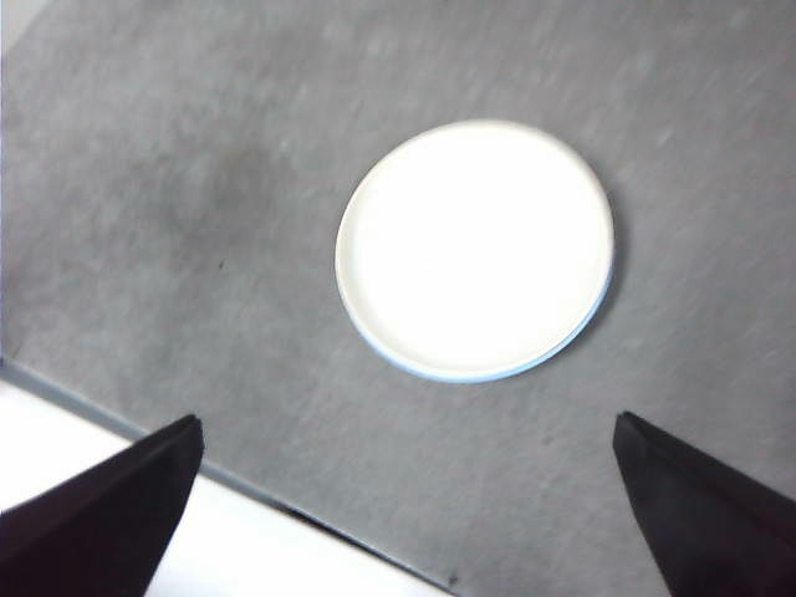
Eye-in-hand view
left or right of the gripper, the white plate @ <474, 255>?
right
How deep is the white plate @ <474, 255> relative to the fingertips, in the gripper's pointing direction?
31.8cm
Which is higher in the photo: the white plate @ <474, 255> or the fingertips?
the white plate @ <474, 255>
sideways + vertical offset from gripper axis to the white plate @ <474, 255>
right 5.2cm / down 5.7cm
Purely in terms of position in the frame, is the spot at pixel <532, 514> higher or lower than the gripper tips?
lower
